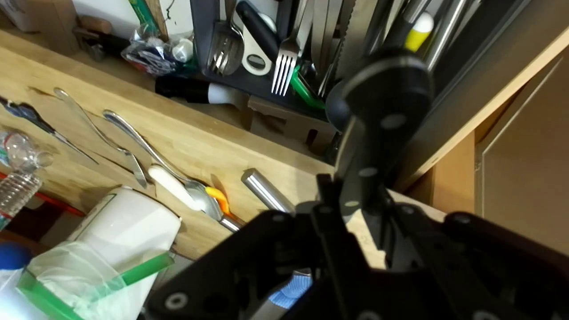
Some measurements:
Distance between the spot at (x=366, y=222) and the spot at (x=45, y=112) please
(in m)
0.50

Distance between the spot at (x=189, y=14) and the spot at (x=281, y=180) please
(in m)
0.29

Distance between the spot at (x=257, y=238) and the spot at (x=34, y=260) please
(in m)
0.54

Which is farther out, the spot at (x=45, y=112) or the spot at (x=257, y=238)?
spot at (x=45, y=112)

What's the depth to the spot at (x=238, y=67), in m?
0.52

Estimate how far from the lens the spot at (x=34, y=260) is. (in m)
0.49

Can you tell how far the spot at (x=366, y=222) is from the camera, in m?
0.15

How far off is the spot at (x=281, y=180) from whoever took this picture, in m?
0.41

